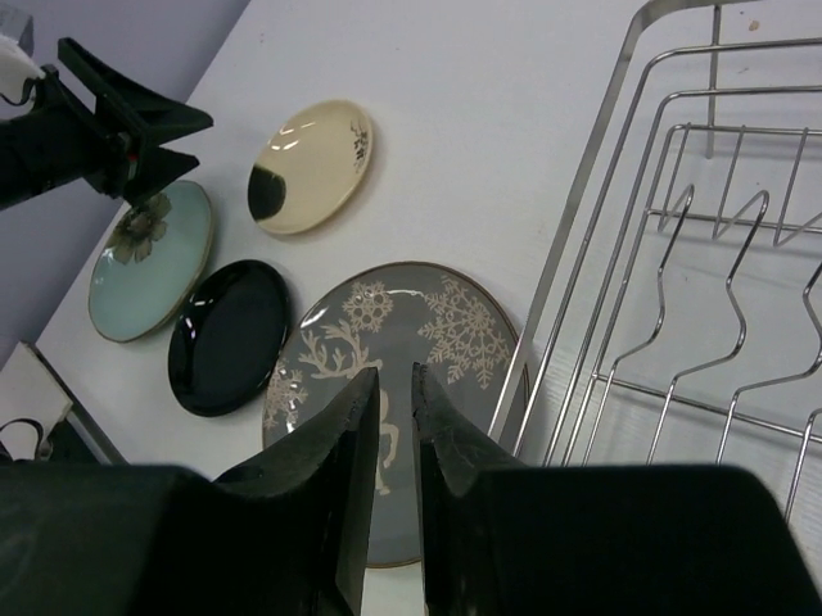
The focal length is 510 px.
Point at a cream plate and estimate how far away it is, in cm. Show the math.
Pixel: (306, 172)
Opposite edges: (256, 221), (364, 113)
Span in pixels = sqrt((364 - 256)^2 + (221 - 113)^2) = 153 px
Real span: about 14.9 cm
Distance from the camera = focal length * real span / span in pixels = 510 * 14.9 / 153 = 49.7 cm
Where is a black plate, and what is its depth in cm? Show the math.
Pixel: (233, 326)
Opposite edges: (197, 413), (259, 262)
Span in pixels = sqrt((259 - 197)^2 + (413 - 262)^2) = 163 px
Real span: about 14.6 cm
Distance from the camera = focal length * real span / span in pixels = 510 * 14.6 / 163 = 45.7 cm
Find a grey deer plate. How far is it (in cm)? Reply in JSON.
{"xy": [398, 315], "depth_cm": 38.3}
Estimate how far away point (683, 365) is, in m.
0.289
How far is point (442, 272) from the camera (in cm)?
36.6
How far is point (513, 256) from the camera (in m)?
0.366
